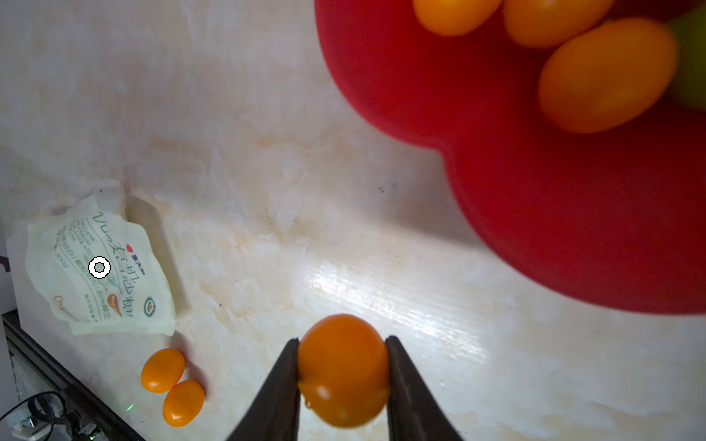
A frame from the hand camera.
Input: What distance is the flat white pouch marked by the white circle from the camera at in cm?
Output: 26.2cm.
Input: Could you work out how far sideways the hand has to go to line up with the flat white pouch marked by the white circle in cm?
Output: 25.6cm left.
